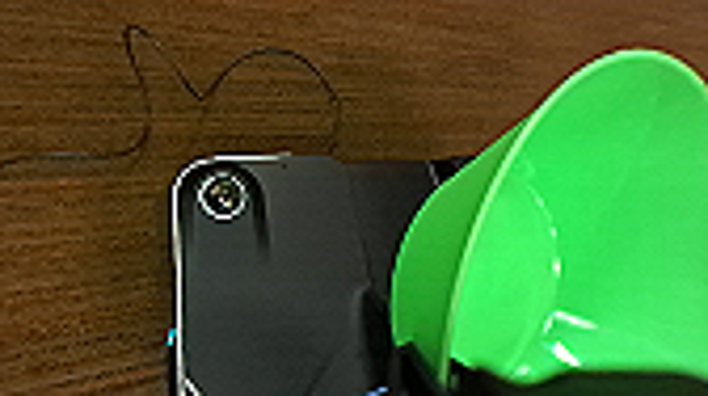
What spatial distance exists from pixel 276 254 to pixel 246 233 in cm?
4.4

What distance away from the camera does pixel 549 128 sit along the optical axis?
6.16 inches

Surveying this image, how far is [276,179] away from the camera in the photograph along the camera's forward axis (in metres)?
0.508

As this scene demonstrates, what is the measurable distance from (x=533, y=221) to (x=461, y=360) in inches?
2.84

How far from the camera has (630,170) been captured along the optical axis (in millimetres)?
168

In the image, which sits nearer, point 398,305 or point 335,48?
point 398,305

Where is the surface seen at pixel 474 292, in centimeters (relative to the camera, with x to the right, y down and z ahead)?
(5.4, 4.3, 17.2)

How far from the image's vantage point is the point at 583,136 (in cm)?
16.1

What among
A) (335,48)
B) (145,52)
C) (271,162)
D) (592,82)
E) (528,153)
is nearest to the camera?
(592,82)

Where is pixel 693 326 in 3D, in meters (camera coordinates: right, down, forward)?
(0.145, 0.055, 0.163)

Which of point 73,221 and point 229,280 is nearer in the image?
point 229,280

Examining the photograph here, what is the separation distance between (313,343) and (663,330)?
0.350 meters

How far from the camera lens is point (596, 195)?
0.175m

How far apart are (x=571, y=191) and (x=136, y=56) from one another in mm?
782

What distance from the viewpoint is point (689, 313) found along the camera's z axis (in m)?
0.164

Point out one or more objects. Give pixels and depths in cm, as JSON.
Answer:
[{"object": "translucent bright green bowl", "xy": [592, 212], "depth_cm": 17.7}]

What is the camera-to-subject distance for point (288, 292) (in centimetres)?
45.7

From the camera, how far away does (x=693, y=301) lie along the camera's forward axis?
0.537 ft
